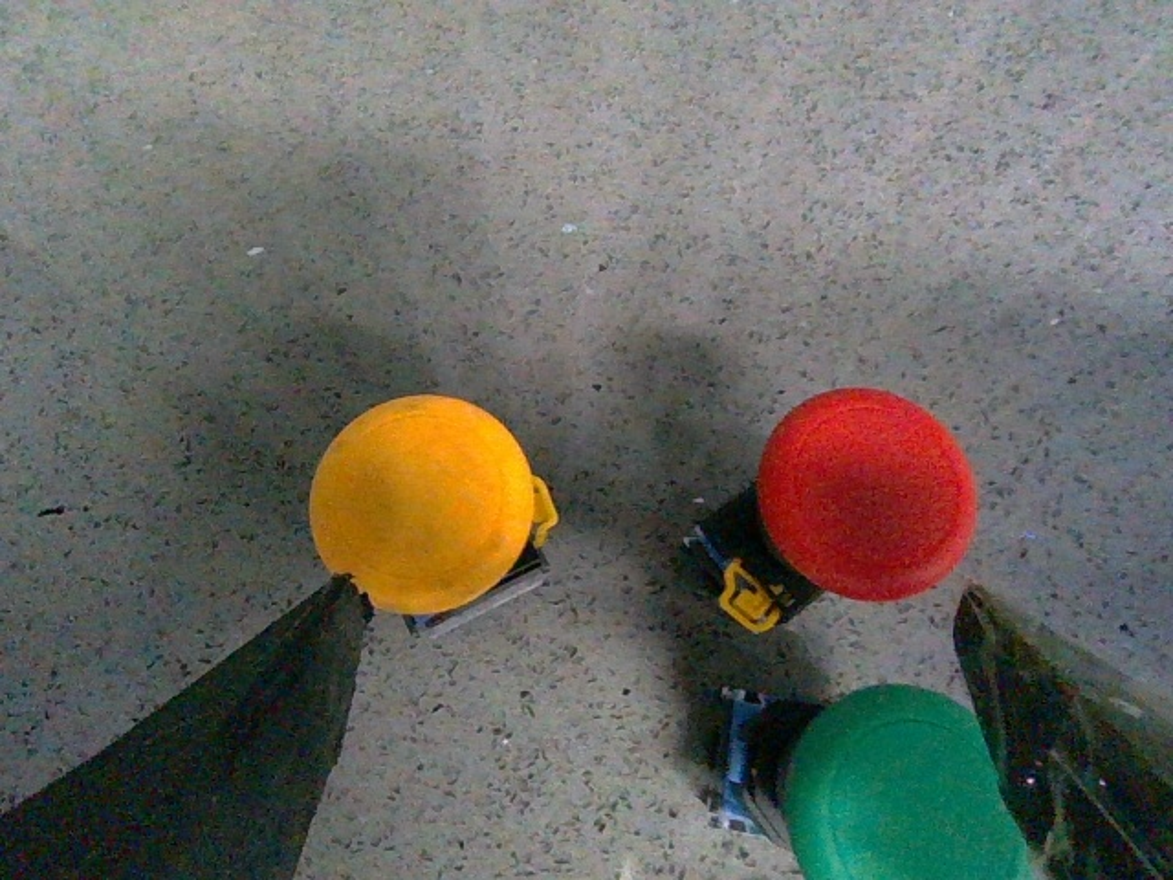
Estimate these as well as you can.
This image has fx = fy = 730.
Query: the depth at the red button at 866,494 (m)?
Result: 0.123 m
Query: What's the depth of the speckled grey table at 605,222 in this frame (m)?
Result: 0.226 m
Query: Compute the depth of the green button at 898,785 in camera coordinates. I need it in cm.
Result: 10.2 cm
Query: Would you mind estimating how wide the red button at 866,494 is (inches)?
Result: 1.5 in
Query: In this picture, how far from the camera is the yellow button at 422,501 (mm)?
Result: 118 mm
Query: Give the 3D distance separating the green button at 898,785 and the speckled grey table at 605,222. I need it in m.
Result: 0.175 m
